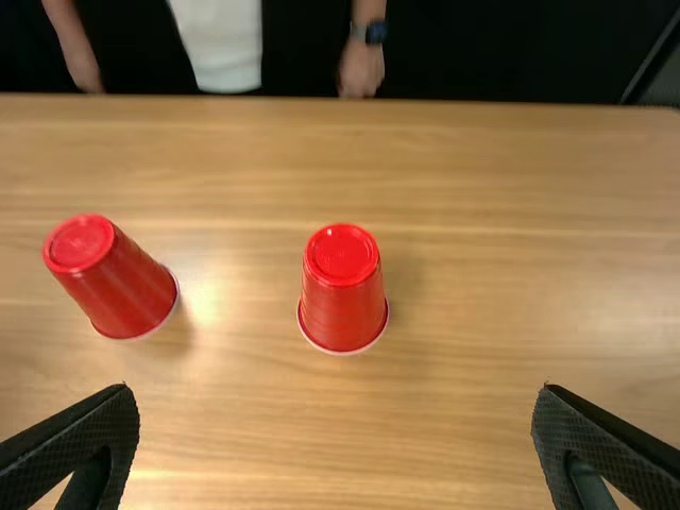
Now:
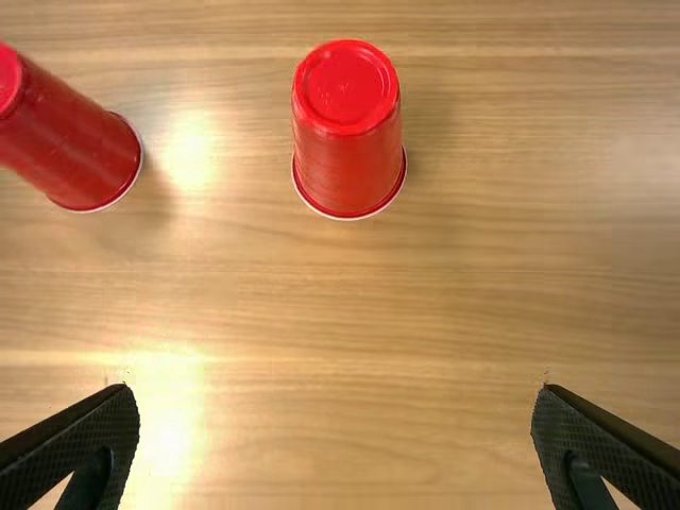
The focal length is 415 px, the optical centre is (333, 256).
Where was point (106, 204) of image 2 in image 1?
[142, 335]
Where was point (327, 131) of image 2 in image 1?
[328, 283]
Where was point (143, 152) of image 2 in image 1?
[179, 295]
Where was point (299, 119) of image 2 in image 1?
[307, 274]
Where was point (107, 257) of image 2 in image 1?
[136, 380]
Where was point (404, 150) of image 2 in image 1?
[386, 300]
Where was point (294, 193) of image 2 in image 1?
[298, 331]
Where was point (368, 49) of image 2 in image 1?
[358, 229]
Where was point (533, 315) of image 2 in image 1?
[500, 439]
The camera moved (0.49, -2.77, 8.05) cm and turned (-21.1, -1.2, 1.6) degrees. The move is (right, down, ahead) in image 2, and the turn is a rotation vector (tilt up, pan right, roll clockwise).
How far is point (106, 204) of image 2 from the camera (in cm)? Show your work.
Same point in image 1: (142, 335)
Lens distortion: small
With the camera's turn undone = (142, 335) rotated by (21.1, 1.2, -1.6) degrees = (153, 186)
Disparity in x = 153 − 106 = 47 px
Pixels from centre = 153 − 333 = -180 px
Depth = (focal length × move right − pixels from centre × move ahead) ÷ disparity = (415 × 0.49 − (-180) × 8.05) ÷ 47 = (203.35 − (-1449)) ÷ 47 = 1652.35 ÷ 47 = 35.2 cm
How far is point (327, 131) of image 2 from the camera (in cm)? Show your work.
Same point in image 1: (328, 283)
Lens distortion: small
With the camera's turn undone = (328, 283) rotated by (21.1, 1.2, -1.6) degrees = (335, 126)
Disparity in x = 335 − 327 = 8 px, too small to triangulate
Estimated depth ≈ 23.6 cm
